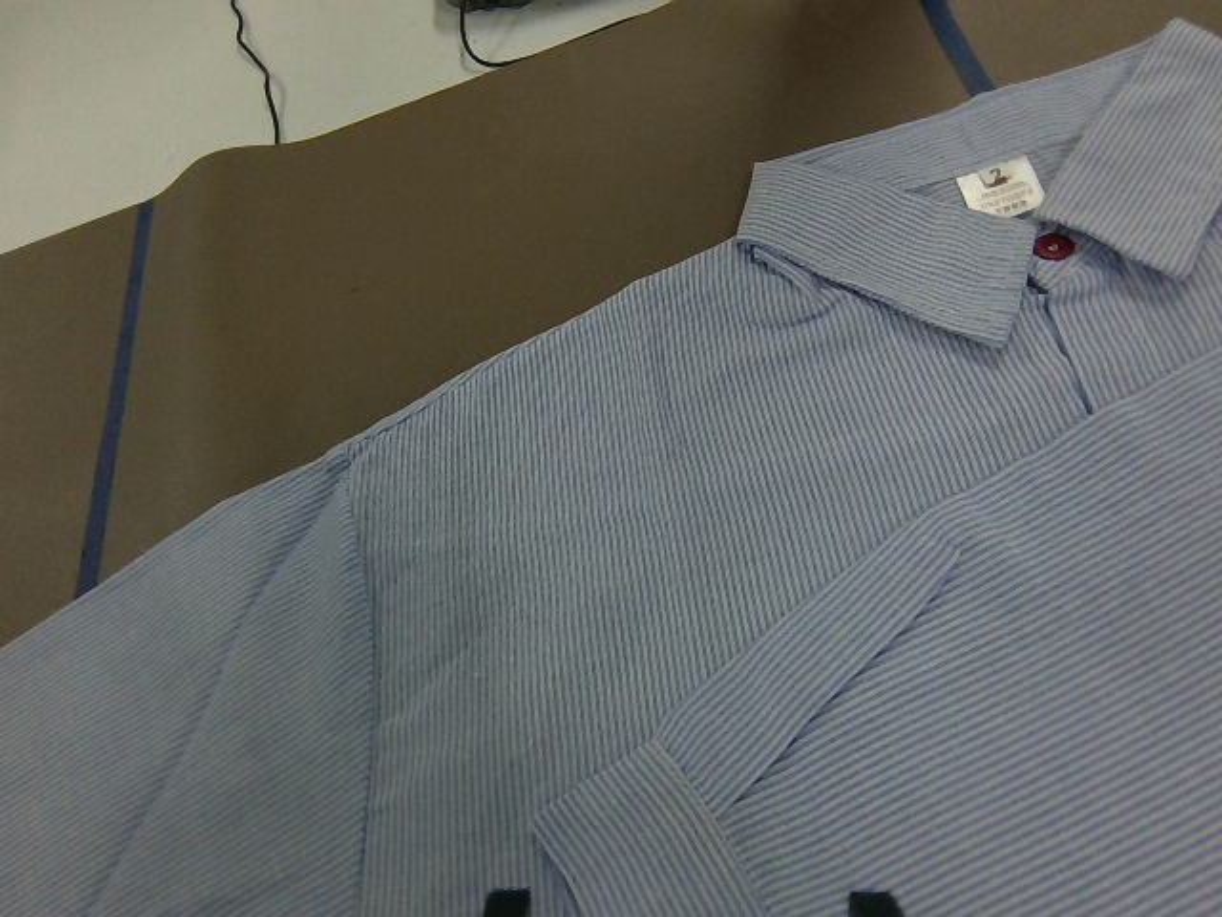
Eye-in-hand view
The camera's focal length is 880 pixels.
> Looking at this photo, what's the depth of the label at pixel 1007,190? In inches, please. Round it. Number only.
13
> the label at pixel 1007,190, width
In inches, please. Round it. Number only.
1
